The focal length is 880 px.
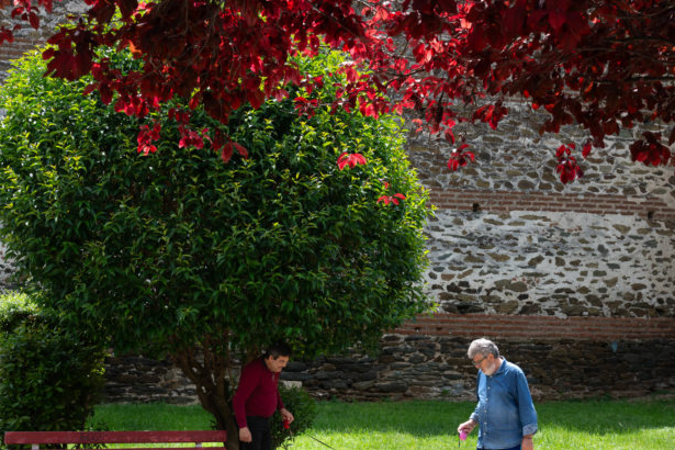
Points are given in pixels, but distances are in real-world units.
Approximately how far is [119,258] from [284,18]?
3.15 meters

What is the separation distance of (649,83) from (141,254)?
4.20 metres

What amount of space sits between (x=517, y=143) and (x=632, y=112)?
1021cm

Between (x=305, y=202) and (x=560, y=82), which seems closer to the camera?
(x=560, y=82)

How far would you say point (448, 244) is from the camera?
1577 cm

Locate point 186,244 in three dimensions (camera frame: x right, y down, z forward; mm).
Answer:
(-1270, 163, 7507)

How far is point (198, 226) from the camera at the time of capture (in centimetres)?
754

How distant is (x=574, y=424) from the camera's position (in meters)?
12.3

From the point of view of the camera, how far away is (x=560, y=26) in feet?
10.7

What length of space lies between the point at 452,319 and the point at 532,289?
1.66 metres

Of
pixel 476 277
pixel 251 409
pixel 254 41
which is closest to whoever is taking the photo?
pixel 254 41

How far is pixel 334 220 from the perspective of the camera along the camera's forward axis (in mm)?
7753

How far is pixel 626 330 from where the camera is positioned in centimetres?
1625

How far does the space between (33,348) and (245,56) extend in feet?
14.3

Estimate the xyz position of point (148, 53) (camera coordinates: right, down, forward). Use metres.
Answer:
(-0.88, -0.80, 4.20)

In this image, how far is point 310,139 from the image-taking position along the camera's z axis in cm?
796

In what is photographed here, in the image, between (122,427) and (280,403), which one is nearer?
(280,403)

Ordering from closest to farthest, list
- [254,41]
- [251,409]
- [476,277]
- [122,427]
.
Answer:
1. [254,41]
2. [251,409]
3. [122,427]
4. [476,277]

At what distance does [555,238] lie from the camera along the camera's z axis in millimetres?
16180

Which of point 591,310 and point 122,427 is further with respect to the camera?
point 591,310

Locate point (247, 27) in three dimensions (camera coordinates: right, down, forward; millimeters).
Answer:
(-495, -1088, 4954)

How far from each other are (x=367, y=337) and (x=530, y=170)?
349 inches

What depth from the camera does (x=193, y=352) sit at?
8.42 meters
